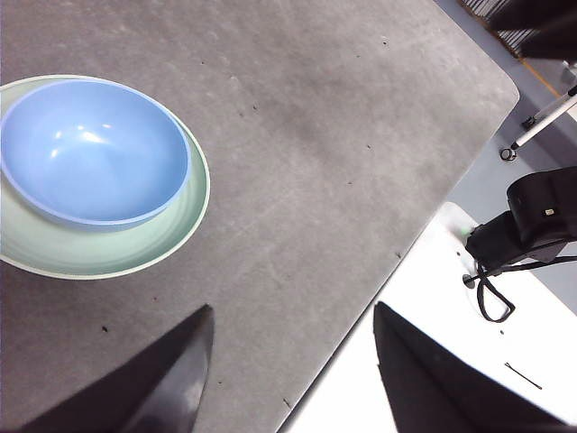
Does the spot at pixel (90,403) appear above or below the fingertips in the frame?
Below.
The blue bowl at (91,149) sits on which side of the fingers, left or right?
left
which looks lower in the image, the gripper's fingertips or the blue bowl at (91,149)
The gripper's fingertips.
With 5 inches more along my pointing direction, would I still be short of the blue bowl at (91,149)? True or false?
True.
